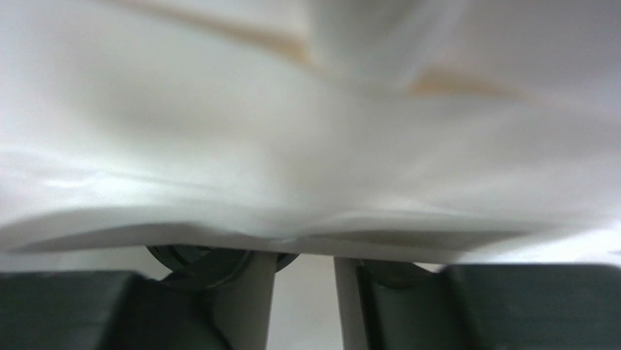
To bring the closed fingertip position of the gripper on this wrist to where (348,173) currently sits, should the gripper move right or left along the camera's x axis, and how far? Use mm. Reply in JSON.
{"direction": "right", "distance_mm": 21}

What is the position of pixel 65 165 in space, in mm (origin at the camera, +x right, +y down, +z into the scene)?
(-110, -4, 142)

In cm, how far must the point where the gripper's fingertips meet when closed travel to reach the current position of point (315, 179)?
1.6

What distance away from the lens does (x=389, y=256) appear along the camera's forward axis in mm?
86

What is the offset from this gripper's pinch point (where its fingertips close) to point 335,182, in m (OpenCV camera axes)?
(0.015, -0.013, 0.007)

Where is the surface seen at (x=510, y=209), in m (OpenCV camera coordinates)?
(0.119, 0.022, 0.182)

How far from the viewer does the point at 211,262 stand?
0.260ft

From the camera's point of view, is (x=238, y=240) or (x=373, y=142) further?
(x=373, y=142)

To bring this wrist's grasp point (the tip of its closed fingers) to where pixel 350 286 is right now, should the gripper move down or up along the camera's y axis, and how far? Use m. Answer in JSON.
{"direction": "down", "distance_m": 0.018}

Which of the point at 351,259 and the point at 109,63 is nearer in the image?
the point at 351,259

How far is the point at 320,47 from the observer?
0.515 feet

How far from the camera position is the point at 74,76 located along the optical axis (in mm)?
142

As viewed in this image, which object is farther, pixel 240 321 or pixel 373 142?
pixel 373 142

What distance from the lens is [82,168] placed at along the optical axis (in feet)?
0.471

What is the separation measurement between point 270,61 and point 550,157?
16.4cm

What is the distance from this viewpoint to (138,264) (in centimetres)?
18.1

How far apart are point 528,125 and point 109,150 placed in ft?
0.714

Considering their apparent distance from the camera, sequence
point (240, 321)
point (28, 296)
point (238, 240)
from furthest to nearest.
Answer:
point (238, 240) → point (240, 321) → point (28, 296)

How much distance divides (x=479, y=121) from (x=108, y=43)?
0.189m

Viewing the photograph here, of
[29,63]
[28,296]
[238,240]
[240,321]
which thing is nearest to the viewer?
[28,296]

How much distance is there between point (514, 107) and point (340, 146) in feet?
0.333

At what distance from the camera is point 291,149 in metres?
0.152

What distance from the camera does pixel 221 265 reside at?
0.077 m

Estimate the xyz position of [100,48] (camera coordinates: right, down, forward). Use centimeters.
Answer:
(-9.5, -5.7, 14.3)

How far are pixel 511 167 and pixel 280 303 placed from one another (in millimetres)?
156

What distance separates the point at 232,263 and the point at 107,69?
122 mm

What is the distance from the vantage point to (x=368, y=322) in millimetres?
70
